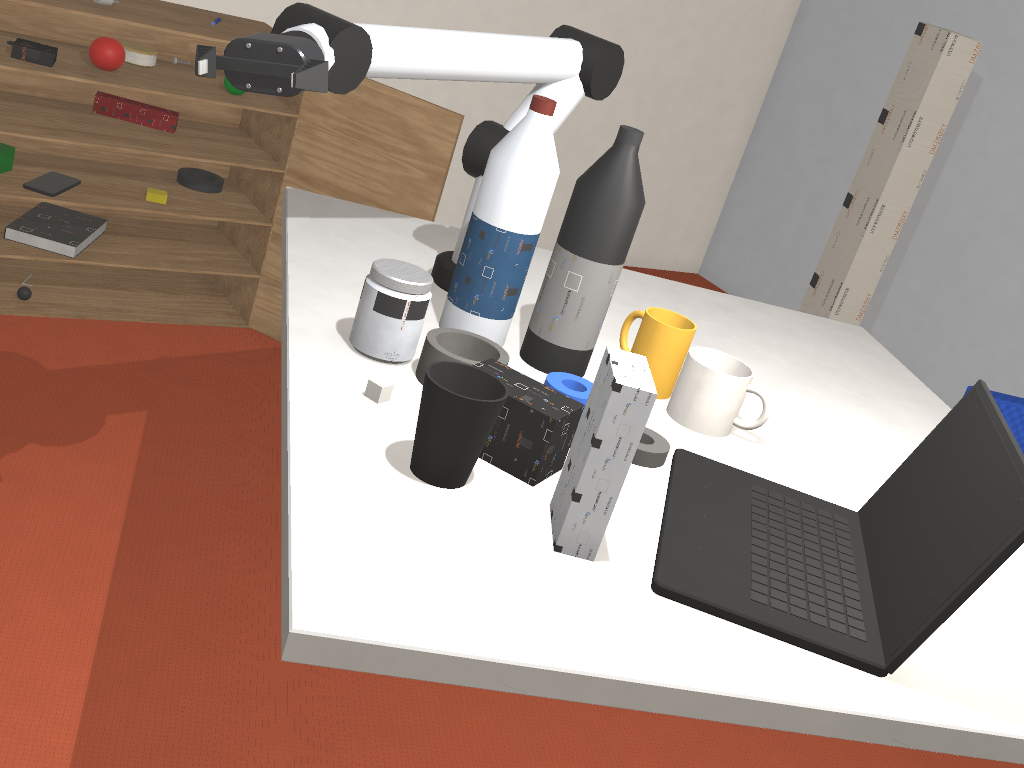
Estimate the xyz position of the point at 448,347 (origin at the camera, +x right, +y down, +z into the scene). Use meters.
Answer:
(-0.074, -0.042, 1.433)

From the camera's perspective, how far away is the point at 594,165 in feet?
4.816

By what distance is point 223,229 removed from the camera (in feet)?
10.357

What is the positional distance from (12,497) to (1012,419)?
2269 mm

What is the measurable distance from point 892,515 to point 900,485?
0.048 metres

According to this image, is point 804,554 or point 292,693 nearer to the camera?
point 804,554

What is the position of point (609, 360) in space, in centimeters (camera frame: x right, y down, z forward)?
(8.8, -2.1, 111.4)

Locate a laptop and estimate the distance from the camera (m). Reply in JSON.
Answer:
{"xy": [844, 555], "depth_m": 1.279}

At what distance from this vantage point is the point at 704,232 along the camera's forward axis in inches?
186.28

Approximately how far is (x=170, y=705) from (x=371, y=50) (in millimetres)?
951

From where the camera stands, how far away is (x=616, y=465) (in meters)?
1.095

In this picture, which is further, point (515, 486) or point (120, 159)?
point (120, 159)

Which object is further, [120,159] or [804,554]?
[120,159]

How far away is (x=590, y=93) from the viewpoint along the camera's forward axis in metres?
1.687

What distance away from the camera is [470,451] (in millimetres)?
1161

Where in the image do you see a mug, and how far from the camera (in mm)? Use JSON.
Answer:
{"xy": [714, 393], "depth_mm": 1483}

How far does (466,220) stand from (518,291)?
19.9 centimetres

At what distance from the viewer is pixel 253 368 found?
2822 mm

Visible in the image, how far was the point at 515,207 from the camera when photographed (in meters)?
1.473
